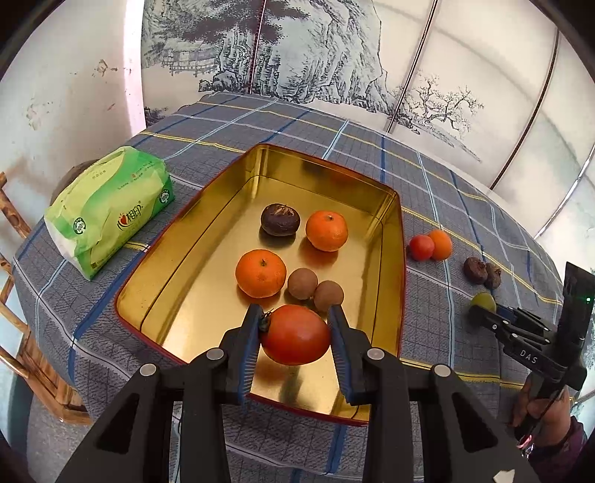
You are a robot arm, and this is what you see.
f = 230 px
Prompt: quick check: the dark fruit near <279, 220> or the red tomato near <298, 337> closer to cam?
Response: The red tomato

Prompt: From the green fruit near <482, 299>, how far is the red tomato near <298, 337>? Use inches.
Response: Around 9.0 inches

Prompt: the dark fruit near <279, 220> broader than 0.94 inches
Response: Yes

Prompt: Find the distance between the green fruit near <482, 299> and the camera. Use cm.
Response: Around 19.2 centimetres

